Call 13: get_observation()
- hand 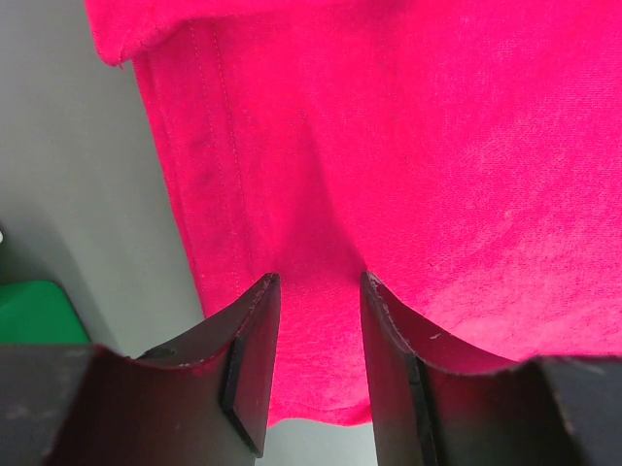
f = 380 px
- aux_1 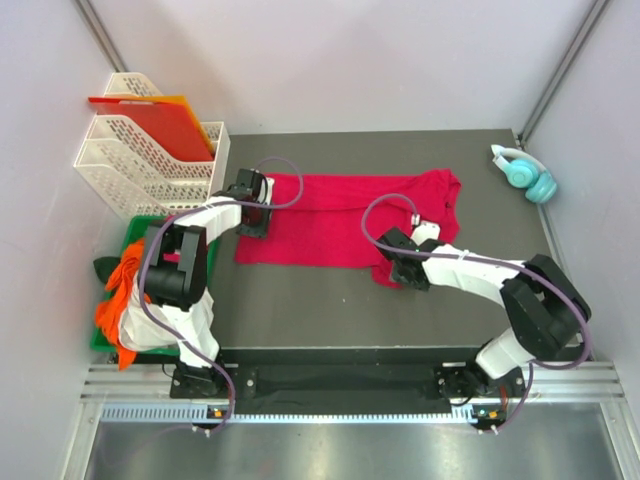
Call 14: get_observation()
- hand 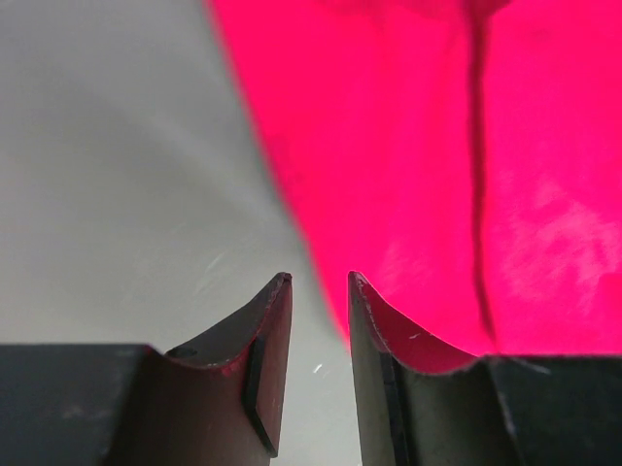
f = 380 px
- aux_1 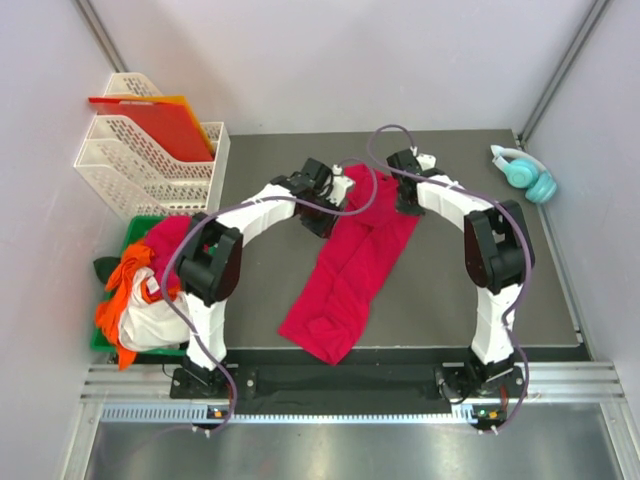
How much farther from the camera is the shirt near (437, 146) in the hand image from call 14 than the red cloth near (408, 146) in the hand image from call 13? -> 3.8 cm.
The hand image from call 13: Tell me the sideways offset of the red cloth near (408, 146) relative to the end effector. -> Right by 3.0 cm.
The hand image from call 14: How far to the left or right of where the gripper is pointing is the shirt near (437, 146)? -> Right by 5.2 cm.
